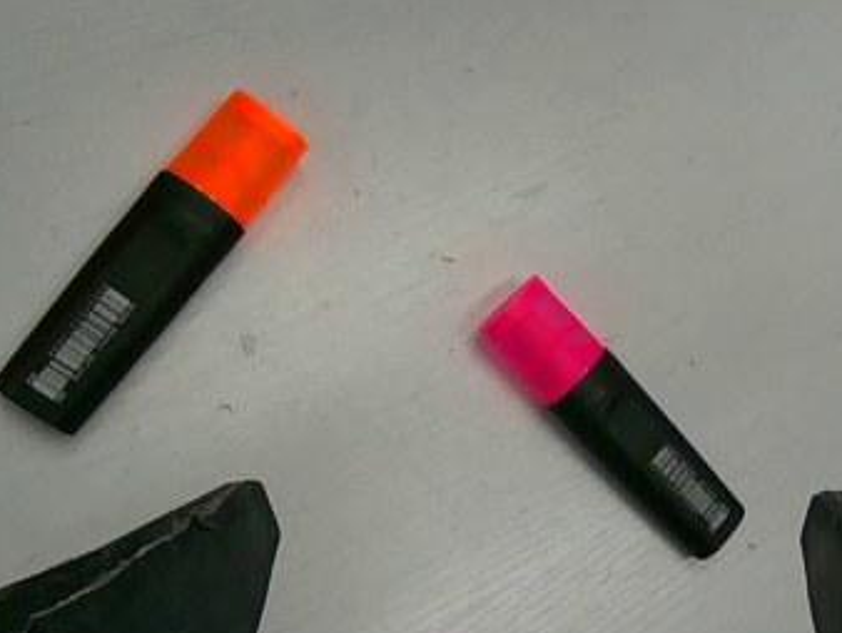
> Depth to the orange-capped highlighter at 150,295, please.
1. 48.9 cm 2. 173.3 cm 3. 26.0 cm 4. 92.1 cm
3. 26.0 cm
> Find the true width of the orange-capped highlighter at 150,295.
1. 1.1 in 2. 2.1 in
1. 1.1 in
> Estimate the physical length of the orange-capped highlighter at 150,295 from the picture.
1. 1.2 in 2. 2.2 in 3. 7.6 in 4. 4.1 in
4. 4.1 in
